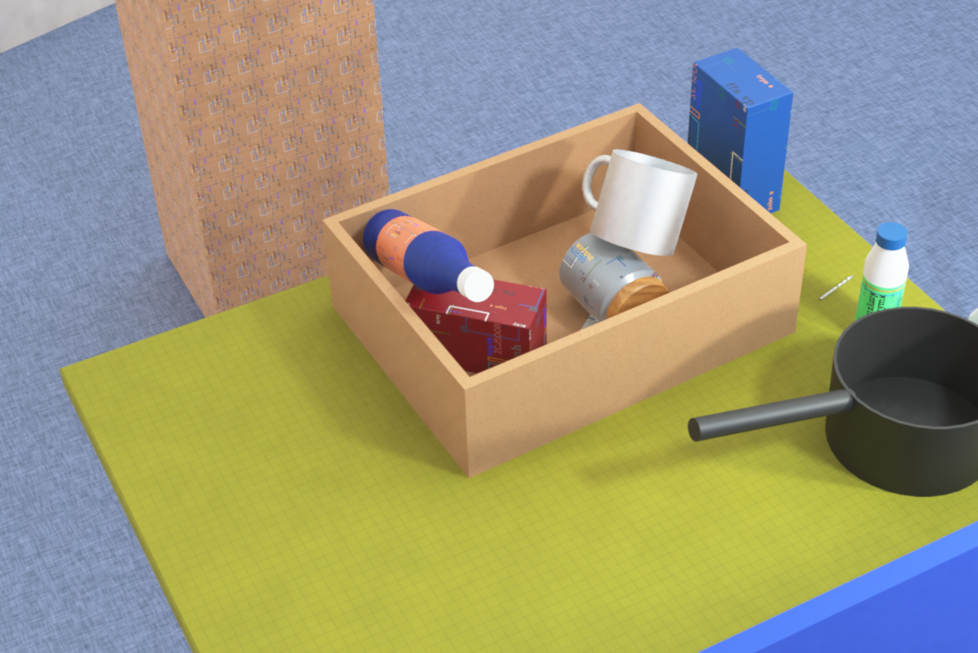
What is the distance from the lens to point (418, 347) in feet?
5.183

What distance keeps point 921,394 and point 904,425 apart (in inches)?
6.61

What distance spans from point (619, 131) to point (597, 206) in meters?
0.167

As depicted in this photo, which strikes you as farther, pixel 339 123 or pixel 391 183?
pixel 391 183

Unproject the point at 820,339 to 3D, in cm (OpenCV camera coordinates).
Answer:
(35.1, 1.4, 172.3)

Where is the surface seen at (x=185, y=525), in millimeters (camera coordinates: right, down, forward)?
(-289, 189, 1551)

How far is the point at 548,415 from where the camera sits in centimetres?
159.5

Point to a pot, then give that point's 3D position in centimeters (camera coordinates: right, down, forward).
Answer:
(899, 384), at (41.9, 5.9, 166.4)

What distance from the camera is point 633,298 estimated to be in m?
1.674

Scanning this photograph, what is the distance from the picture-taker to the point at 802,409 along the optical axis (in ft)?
4.932

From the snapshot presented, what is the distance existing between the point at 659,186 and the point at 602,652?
19.25 inches

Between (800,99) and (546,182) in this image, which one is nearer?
(546,182)

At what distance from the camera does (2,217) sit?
3442 millimetres

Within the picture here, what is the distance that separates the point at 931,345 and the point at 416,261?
20.59 inches

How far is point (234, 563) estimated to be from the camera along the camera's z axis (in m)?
1.515

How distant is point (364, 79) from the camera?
2.901 meters

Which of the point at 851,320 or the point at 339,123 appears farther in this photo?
the point at 339,123

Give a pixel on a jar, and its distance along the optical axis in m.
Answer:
(608, 277), 1.687 m

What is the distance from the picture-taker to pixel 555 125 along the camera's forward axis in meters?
3.641
